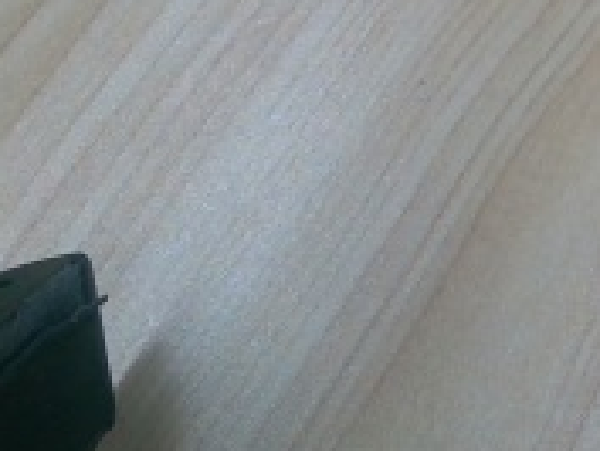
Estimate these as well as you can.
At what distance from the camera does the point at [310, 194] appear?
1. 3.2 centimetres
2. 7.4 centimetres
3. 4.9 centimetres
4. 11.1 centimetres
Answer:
4. 11.1 centimetres
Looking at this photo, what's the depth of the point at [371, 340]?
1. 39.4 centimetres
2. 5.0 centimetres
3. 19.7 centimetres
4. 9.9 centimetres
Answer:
4. 9.9 centimetres
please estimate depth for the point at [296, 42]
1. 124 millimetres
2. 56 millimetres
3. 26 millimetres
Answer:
1. 124 millimetres
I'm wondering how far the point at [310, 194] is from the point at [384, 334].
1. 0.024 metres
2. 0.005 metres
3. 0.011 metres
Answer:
1. 0.024 metres
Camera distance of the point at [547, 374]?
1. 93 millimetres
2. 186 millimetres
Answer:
1. 93 millimetres
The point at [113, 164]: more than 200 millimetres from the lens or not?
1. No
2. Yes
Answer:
1. No
